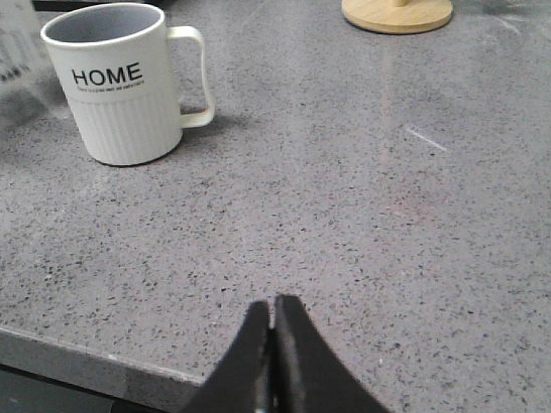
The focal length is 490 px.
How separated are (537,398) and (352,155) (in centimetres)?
19.7

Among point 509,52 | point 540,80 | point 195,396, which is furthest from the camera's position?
point 509,52

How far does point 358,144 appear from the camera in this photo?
36.9 cm

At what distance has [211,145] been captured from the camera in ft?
1.242

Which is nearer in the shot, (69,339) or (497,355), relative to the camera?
(497,355)

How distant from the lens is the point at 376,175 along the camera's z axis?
0.338 metres

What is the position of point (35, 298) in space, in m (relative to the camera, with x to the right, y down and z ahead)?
(-0.129, 0.050, 0.270)

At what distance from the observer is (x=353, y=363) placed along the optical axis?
0.228 metres

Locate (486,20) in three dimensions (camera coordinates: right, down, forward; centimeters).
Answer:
(22.9, -20.2, 53.9)

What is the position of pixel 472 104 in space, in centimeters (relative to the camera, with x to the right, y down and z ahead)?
(16.1, -8.4, 40.5)

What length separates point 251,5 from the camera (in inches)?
24.95

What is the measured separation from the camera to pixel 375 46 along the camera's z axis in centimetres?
50.3

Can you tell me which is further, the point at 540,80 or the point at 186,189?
the point at 540,80

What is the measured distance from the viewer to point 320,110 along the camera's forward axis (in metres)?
0.412

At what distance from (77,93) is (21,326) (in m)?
0.153

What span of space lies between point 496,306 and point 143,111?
9.72 inches

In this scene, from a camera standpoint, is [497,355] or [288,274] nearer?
[497,355]

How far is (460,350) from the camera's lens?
0.756ft

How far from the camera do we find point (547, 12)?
1.797 feet

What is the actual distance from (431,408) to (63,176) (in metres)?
0.284

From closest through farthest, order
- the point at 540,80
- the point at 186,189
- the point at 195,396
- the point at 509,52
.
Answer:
the point at 195,396, the point at 186,189, the point at 540,80, the point at 509,52

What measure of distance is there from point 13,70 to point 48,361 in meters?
0.263

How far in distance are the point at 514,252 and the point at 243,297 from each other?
15.2cm
